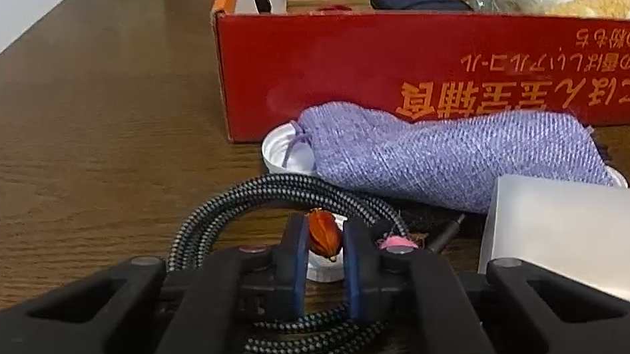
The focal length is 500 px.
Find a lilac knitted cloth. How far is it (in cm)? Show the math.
Location: (447, 164)
Opposite edges: (452, 208), (456, 120)
Span in pixels = sqrt((456 - 452)^2 + (208 - 120)^2) = 88 px
Physical span: about 3.5 cm
Distance from the camera = focal length * physical span / span in pixels = 500 * 3.5 / 88 = 19.9 cm
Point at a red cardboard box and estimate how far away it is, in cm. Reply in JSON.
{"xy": [314, 44], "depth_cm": 23.0}
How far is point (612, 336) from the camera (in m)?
0.061
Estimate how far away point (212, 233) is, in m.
0.193
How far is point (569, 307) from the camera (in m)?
0.078
